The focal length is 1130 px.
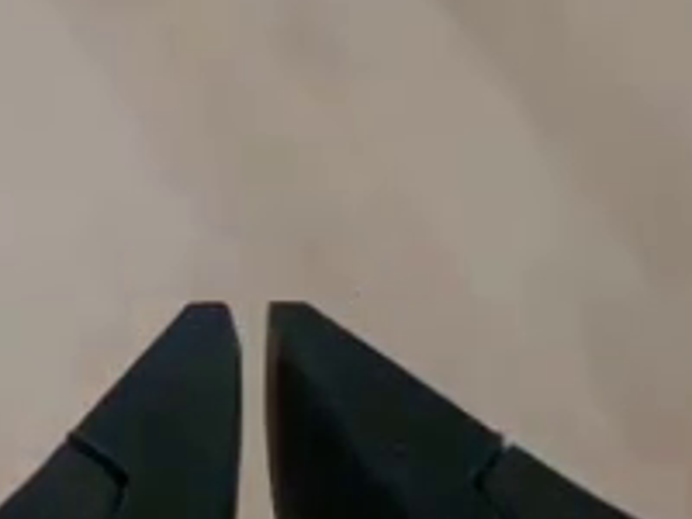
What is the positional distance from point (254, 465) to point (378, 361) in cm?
19.4

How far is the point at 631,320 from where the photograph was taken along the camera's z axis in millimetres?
323

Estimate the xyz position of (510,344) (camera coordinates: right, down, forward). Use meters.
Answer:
(0.041, 0.021, 0.310)

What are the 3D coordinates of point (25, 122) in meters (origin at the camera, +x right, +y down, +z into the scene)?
(-0.082, -0.035, 0.280)

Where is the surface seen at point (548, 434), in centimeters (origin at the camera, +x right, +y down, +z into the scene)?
(5.0, 4.4, 30.8)

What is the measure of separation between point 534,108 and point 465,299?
0.060 metres

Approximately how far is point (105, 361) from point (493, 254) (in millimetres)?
108

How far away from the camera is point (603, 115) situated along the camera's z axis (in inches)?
13.18

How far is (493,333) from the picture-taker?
30.9 centimetres

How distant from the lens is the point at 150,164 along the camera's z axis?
0.289 metres

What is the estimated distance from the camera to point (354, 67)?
1.028ft

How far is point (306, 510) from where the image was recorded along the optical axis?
0.089 m

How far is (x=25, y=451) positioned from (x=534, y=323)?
0.447 ft

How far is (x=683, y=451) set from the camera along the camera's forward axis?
31.9 centimetres

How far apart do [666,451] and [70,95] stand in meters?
0.180

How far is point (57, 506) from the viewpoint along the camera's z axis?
0.066 m

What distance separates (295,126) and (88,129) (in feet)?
0.183

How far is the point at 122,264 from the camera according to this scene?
11.06 inches
